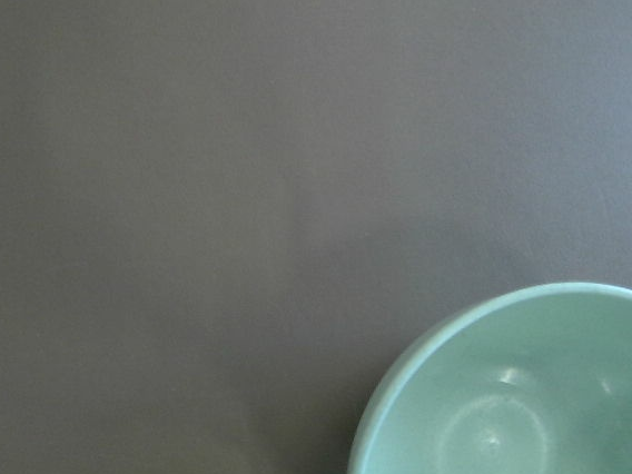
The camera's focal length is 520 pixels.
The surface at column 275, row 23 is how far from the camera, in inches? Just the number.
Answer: 7.8
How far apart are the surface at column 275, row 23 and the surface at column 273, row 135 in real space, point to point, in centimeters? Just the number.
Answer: 4.3
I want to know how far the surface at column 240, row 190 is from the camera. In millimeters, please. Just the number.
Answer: 193
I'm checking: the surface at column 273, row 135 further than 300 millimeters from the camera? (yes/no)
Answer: no
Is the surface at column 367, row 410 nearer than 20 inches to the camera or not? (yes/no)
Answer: yes
